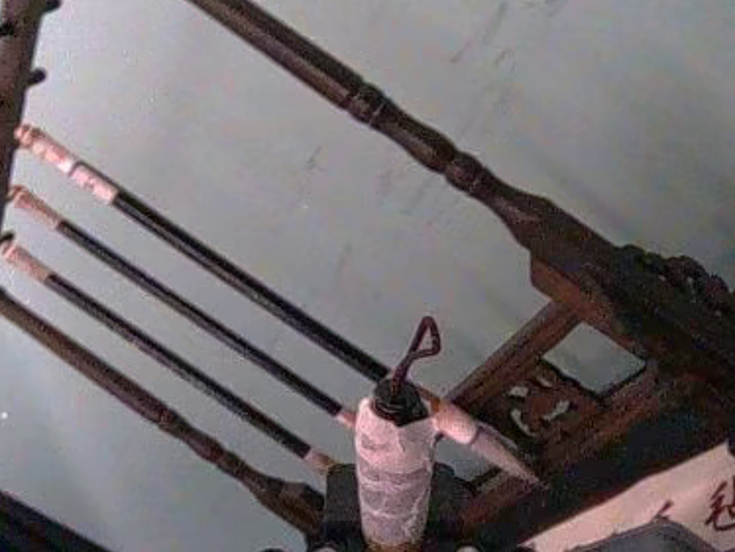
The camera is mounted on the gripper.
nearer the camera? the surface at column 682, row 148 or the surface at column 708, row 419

Closer: the surface at column 708, row 419

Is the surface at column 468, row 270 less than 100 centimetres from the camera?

yes

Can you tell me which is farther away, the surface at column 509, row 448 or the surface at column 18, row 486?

That's the surface at column 18, row 486.

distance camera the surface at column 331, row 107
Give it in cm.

40.7 centimetres, roughly.

